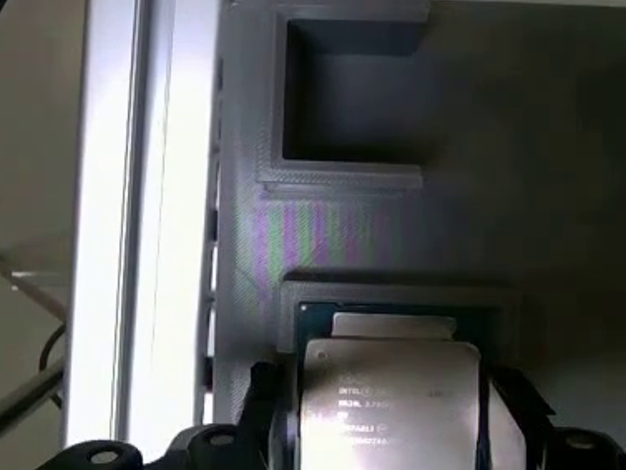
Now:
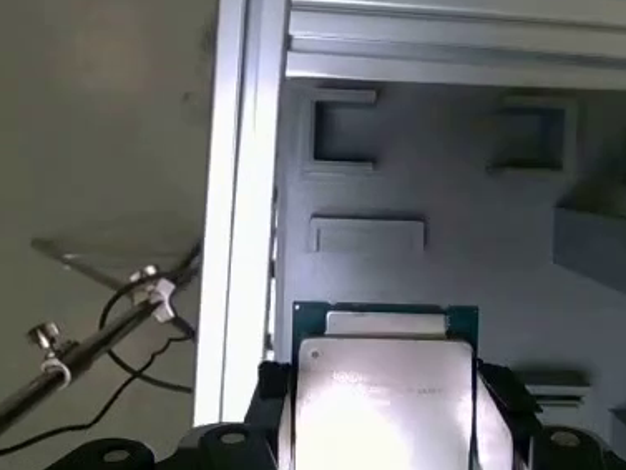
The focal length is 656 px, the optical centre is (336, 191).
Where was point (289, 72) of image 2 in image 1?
out of view
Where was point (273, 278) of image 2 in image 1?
[211, 386]
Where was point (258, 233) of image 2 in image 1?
[181, 300]
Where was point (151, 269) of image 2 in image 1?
hidden
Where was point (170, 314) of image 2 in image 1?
hidden
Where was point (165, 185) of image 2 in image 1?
hidden
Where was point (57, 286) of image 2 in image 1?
[9, 307]
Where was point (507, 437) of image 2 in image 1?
on the gripper
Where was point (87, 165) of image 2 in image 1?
[44, 167]
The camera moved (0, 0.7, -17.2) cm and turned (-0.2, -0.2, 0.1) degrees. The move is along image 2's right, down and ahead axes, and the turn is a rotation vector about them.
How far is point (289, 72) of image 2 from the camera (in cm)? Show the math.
Same point in image 1: out of view, so can't triangulate
Depth: about 34.6 cm
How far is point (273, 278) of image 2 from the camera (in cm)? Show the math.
Same point in image 1: (211, 386)
Lens distortion: small
Without the rotation = (211, 386) rotated by (0.2, 0.2, -0.1) degrees = (214, 384)
Disparity in y = 384 - 278 = 106 px
Pixels from centre = 384 - 191 = 193 px
Depth = (focal length * move down - pixels from centre * move ahead) / disparity = (656 * 0.7 - 193 * (-17.2)) / 106 = (459.2 - (-3319.6)) / 106 = 3778.8 / 106 = 35.6 cm
